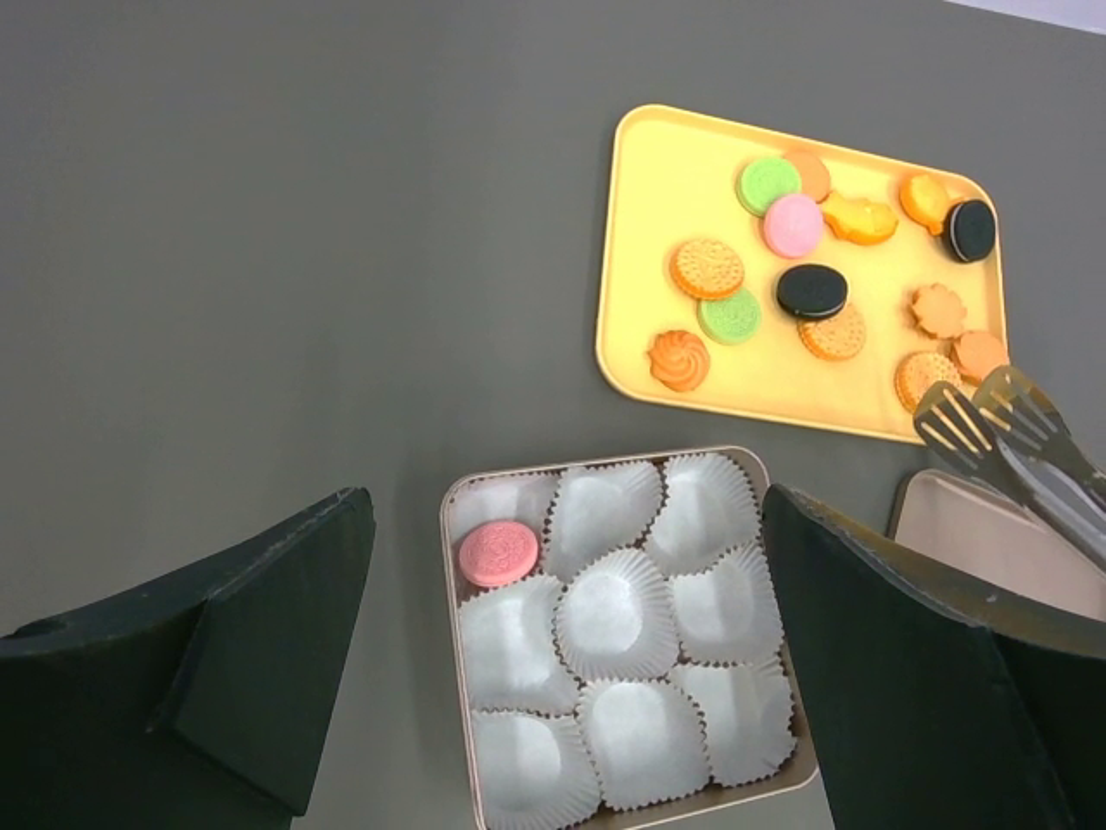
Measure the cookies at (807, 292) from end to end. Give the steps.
True size ≈ 4.5 cm
Opposite edges: (777, 288), (845, 297)
Size in the image = √((845 − 777)² + (297 − 288)²) = 69 px
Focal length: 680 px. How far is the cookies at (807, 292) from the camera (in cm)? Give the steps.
Depth = focal length × true size / size in the image = 680 × 4.5 / 69 = 44.3 cm
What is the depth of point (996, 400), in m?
0.357
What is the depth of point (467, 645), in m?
0.370
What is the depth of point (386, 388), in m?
0.403
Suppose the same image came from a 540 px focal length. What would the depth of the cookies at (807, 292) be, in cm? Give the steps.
Depth = focal length × true size / size in the image = 540 × 4.5 / 69 = 35.2 cm
